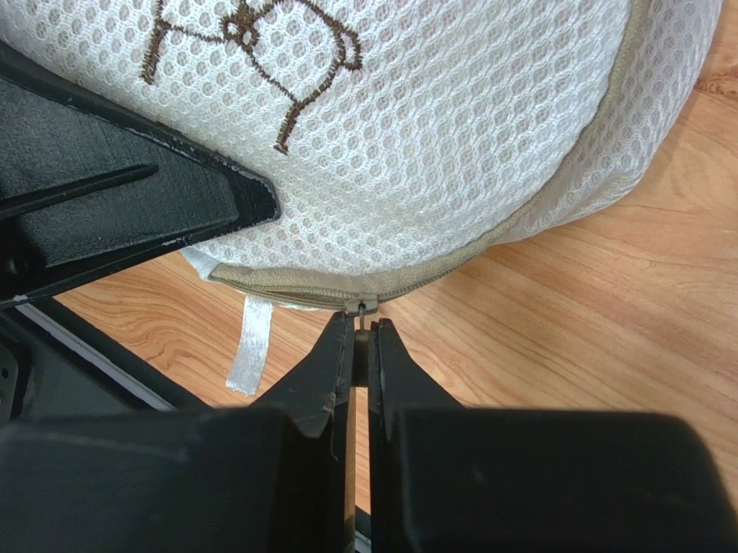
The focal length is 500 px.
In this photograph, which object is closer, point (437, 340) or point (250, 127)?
point (250, 127)

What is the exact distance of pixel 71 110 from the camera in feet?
0.411

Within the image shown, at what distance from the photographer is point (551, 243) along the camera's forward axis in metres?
0.173

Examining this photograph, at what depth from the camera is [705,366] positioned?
0.159 metres

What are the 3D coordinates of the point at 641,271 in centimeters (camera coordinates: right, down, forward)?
(9.0, -0.2, 16.3)

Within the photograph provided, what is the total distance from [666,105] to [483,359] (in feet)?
0.335

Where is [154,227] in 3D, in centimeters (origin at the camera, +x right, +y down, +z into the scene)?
(-6.2, -1.4, 14.2)

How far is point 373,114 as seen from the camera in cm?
12.2

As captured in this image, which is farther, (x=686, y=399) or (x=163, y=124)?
(x=686, y=399)

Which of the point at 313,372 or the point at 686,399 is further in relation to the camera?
the point at 686,399

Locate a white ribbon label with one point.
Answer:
(251,342)

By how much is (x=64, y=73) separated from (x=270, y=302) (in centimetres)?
8.4

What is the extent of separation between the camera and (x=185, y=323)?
0.806 ft

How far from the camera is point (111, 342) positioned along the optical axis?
27.2cm

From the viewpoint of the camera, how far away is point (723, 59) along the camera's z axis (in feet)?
0.483

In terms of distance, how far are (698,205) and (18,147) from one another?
196 millimetres

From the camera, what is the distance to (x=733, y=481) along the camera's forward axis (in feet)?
0.523

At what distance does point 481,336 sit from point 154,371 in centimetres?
17.5
